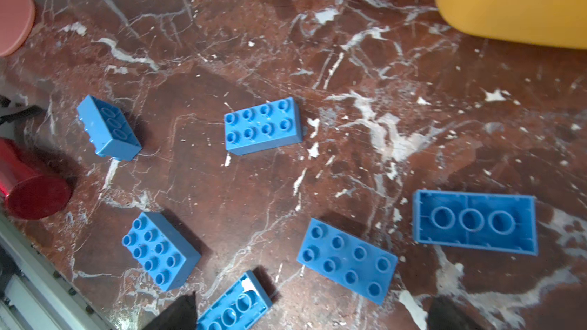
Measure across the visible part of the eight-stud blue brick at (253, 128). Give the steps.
True size ≈ 6.5 cm
Edge pixels: (225, 135), (299, 118)
Size in the image = √((299 − 225)² + (135 − 118)²) = 76 px
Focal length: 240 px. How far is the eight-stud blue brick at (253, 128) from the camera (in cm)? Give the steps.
Distance = focal length × true size ÷ size in the image = 240 × 6.5 ÷ 76 = 20.5 cm
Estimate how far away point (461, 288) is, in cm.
16.2
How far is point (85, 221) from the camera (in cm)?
25.5
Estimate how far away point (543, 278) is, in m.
0.15
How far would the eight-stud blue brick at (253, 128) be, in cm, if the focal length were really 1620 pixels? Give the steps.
Distance = focal length × true size ÷ size in the image = 1620 × 6.5 ÷ 76 = 138.6 cm
